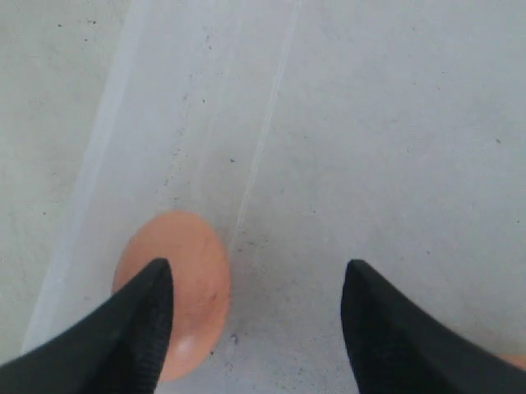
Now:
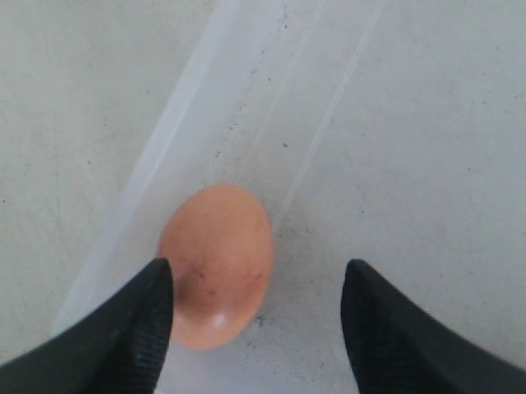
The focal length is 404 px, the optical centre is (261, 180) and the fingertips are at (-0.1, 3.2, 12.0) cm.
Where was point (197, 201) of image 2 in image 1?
[152, 229]
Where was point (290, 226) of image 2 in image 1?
[248, 239]
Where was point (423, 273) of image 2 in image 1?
[385, 261]
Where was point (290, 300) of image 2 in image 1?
[260, 311]
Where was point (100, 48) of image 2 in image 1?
[39, 100]
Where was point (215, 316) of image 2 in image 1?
[177, 342]
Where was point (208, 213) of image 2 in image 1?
[164, 239]
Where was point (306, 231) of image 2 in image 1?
[264, 240]
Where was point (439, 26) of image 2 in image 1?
[358, 19]
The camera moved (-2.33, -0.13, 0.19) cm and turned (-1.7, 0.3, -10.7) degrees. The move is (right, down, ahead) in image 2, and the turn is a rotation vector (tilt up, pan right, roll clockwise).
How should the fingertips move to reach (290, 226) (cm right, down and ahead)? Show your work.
In image 1: (248, 239)
Lens distortion: small
Corrected for the turn = (248, 239) rotated by (1.7, -0.3, 10.7) degrees = (236, 223)
Shift in x = 236 - 290 = -54 px
Pixels from centre = 236 - 261 = -25 px
Depth = (focal length * move right - pixels from centre * move ahead) / shift = (404 * (-2.33) - (-25) * 0.19) / (-54) = (-941.32 - (-4.75)) / (-54) = -936.57 / (-54) = 17.3 cm
Right of the camera = (x - centre x) * depth / focal length = (290 - 261) * 17.3 / 404 = 1.2 cm
Down from the camera = (y - centre y) * depth / focal length = (226 - 180) * 17.3 / 404 = 2.0 cm
From the fingertips = (right, down, depth) - fingertips = (1.2, 2.0, 17.3) - (-0.1, 3.2, 12.0) = (1.3, -1.2, 5.3) cm
Would closing now pinch that exact spot? no
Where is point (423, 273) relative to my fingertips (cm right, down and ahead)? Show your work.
In image 1: (385, 261)
Lens distortion: small
Corrected for the turn = (385, 261) rotated by (1.7, -0.3, 10.7) degrees = (366, 270)
Shift in x = 366 - 423 = -57 px
Pixels from centre = 366 - 261 = 105 px
Depth = (focal length * move right - pixels from centre * move ahead) / shift = (404 * (-2.33) - 105 * 0.19) / (-57) = (-941.32 - 19.95) / (-57) = -961.27 / (-57) = 16.9 cm
Right of the camera = (x - centre x) * depth / focal length = (423 - 261) * 16.9 / 404 = 6.8 cm
Down from the camera = (y - centre y) * depth / focal length = (273 - 180) * 16.9 / 404 = 3.9 cm
From the fingertips = (right, down, depth) - fingertips = (6.8, 3.9, 16.9) - (-0.1, 3.2, 12.0) = (6.9, 0.7, 4.9) cm
Would closing now pinch that exact spot? no
